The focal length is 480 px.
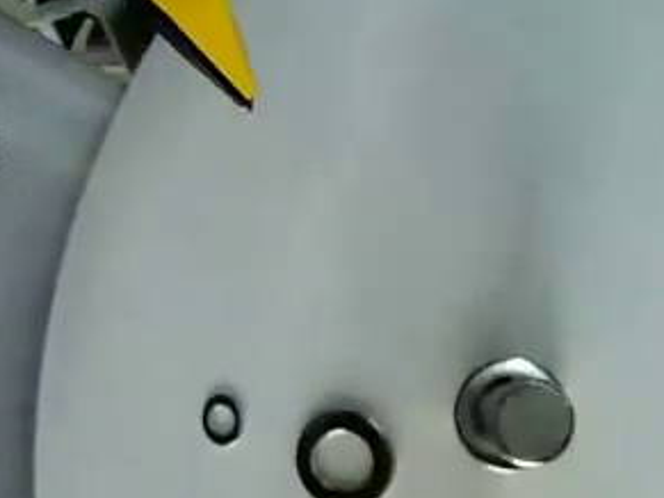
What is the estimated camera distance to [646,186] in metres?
0.152

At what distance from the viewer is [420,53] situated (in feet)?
0.645

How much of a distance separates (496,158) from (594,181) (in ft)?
0.123

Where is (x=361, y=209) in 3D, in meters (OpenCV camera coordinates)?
(0.011, -0.015, 0.180)

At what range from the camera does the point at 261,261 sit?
186 mm

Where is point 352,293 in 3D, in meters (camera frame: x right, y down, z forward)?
(0.007, 0.016, 0.171)

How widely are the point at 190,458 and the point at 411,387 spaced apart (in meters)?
0.092

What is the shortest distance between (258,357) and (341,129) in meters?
0.093

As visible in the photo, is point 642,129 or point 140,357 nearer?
point 642,129

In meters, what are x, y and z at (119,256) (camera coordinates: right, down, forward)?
(-0.100, 0.000, 0.210)

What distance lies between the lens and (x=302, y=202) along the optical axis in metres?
0.188

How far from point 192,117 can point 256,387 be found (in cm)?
12.9

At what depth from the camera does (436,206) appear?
0.172m

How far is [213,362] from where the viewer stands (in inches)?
7.07

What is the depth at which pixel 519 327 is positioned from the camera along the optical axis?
0.492ft

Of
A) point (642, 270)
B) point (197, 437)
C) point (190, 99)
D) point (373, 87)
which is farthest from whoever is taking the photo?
point (190, 99)

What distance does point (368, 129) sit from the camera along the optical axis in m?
0.190

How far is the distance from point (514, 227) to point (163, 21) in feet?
0.431

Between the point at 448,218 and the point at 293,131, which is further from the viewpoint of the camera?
the point at 293,131

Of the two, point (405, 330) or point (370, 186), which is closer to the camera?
point (405, 330)

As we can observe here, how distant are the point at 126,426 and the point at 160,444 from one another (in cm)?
2.0

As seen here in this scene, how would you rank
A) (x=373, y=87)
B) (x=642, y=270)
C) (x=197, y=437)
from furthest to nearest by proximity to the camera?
(x=373, y=87) > (x=197, y=437) > (x=642, y=270)

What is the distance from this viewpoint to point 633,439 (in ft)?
0.416
